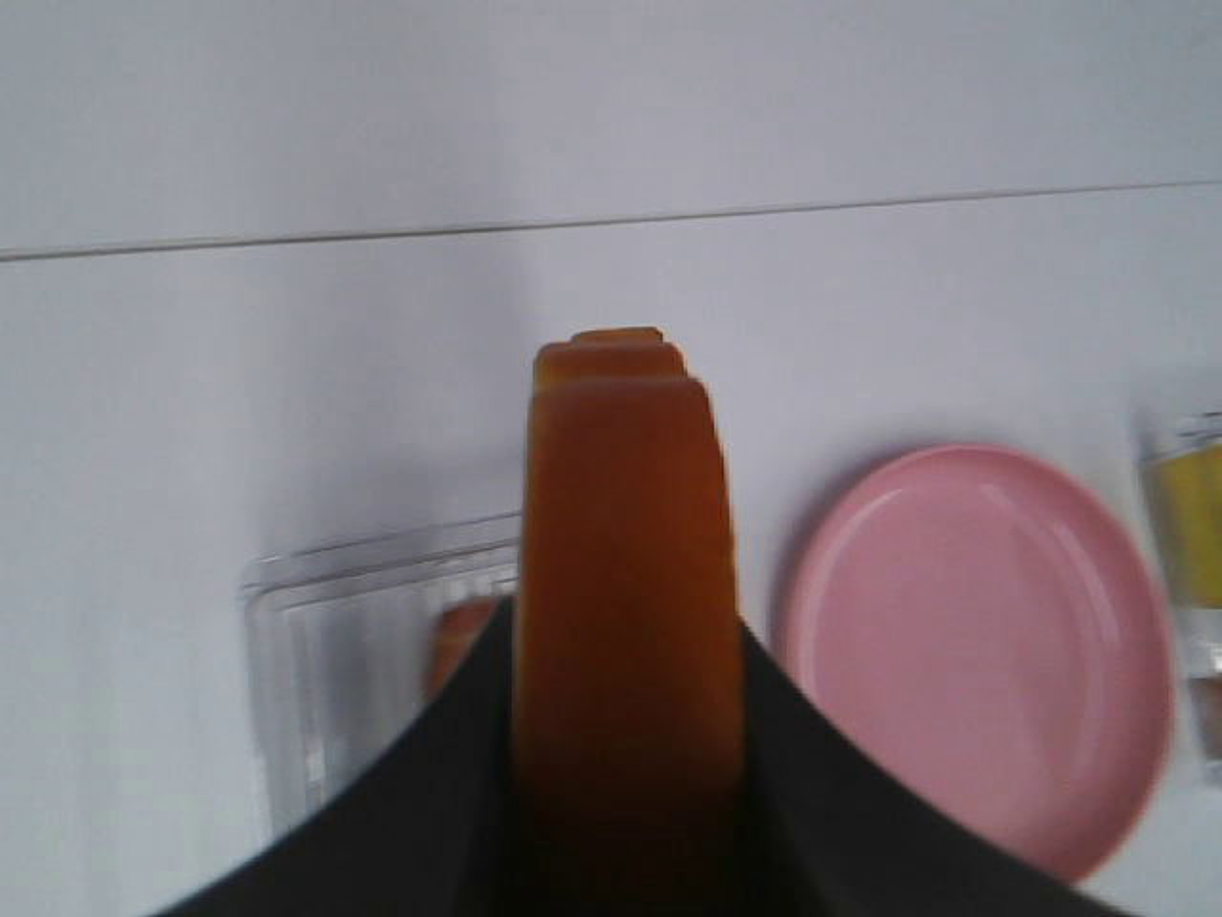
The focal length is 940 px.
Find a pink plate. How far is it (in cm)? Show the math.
Pixel: (974, 619)
Opposite edges: (825, 524), (1164, 750)
Apparent size = √((1164 - 825)² + (750 - 524)²) = 407 px
Physical size ≈ 20.0 cm
Distance from the camera = focal length × physical size / apparent size = 940 × 20.0 / 407 = 46.2 cm
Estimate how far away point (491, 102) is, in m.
0.467
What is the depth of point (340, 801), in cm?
7.5
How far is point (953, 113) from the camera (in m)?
0.540
